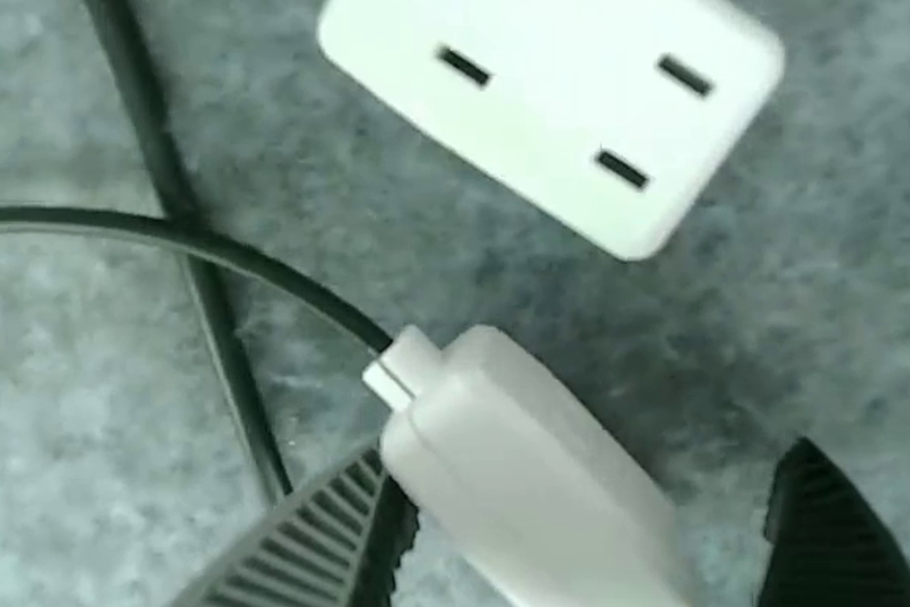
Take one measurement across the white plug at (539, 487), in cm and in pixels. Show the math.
True size ≈ 2.6 cm
Opposite edges: (466, 558), (602, 428)
Size in the image = √((602 - 466)² + (558 - 428)²) = 188 px
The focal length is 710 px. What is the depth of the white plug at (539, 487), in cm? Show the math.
Distance = focal length × true size / size in the image = 710 × 2.6 / 188 = 9.8 cm
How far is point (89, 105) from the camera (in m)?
0.10
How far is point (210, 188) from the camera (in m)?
0.11
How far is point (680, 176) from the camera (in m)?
0.08
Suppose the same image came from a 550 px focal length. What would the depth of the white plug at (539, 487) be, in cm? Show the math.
Distance = focal length × true size / size in the image = 550 × 2.6 / 188 = 7.6 cm
